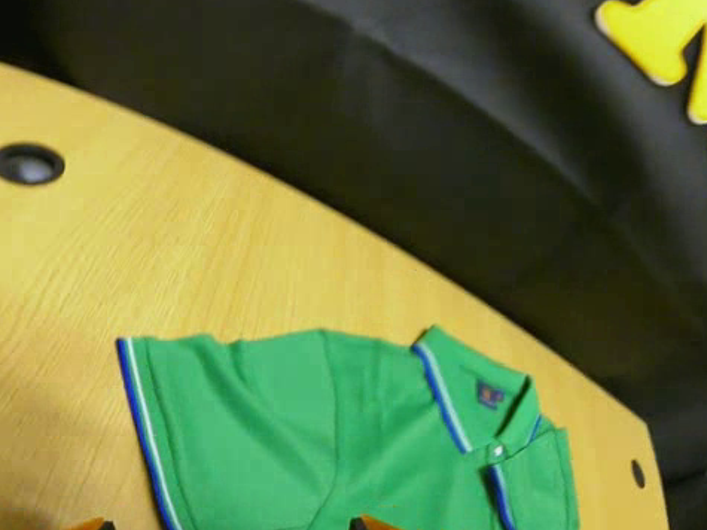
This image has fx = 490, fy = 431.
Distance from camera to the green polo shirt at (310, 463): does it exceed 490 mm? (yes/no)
No
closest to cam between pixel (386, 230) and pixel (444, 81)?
Pixel (444, 81)
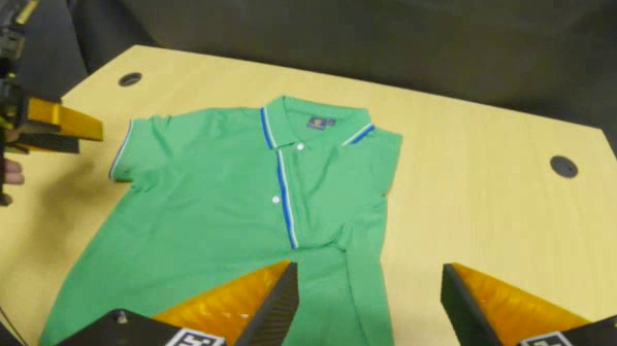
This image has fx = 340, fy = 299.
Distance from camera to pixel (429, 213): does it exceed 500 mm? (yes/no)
No
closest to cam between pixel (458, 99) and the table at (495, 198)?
The table at (495, 198)
